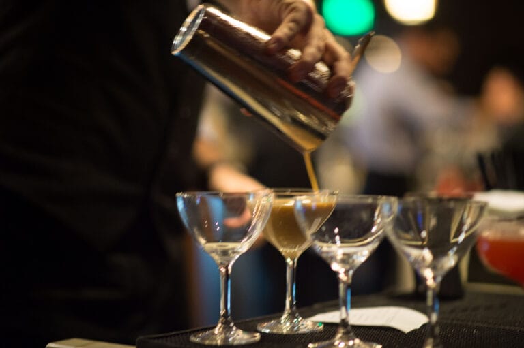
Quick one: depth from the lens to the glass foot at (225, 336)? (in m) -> Close to 0.929m.
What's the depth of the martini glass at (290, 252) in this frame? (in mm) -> Estimated at 1099mm.
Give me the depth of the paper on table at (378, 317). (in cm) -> The camera is 103.3cm from the paper on table at (378, 317).
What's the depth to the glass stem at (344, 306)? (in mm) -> Close to 915mm.
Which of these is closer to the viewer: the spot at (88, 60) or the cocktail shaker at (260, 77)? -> I'd say the cocktail shaker at (260, 77).
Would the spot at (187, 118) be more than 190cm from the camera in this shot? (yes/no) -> no
